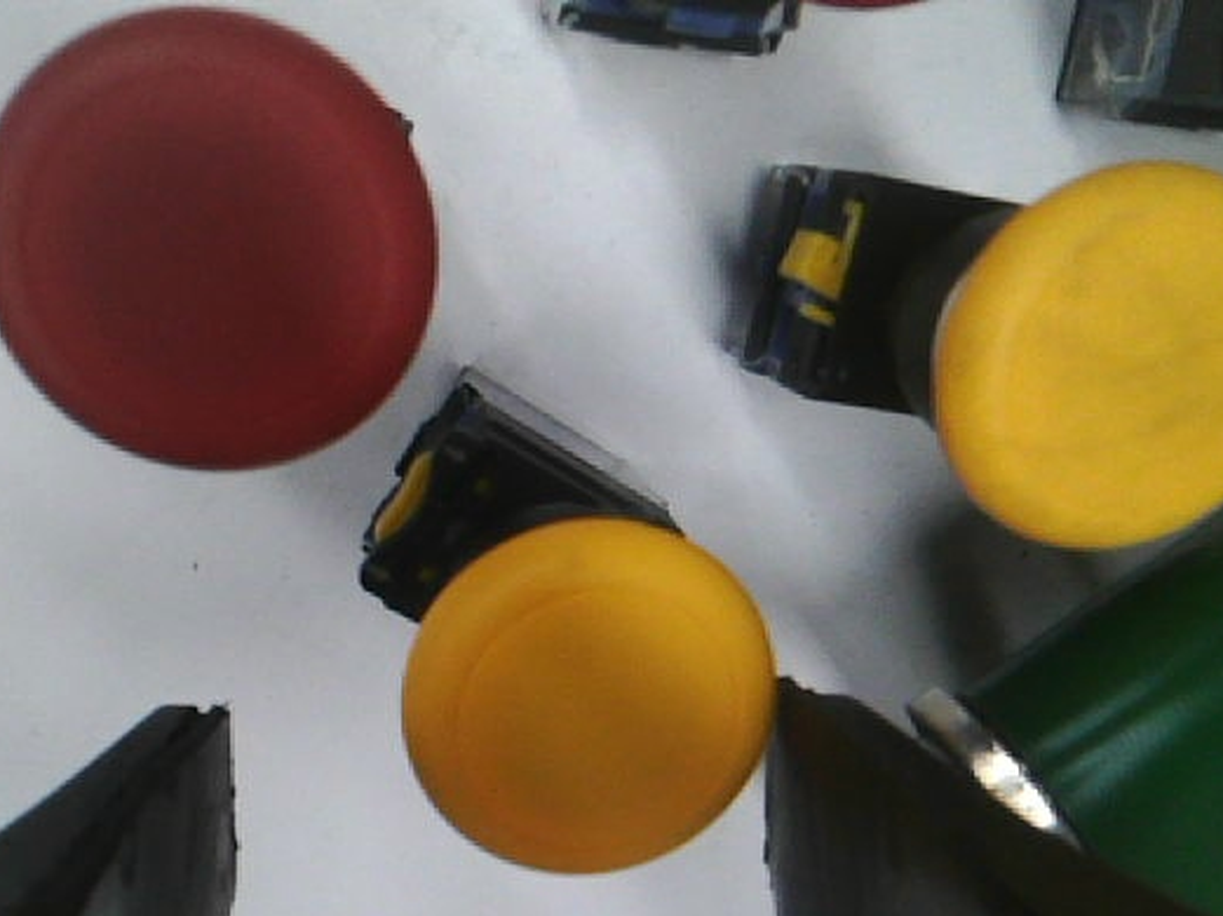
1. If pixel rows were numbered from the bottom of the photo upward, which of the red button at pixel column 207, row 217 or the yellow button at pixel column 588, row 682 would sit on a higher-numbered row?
The red button.
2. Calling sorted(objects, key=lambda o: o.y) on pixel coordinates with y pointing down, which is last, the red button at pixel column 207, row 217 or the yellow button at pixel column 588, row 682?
The yellow button.
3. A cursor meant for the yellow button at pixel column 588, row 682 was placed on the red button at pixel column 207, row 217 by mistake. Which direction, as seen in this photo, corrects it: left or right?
Right.
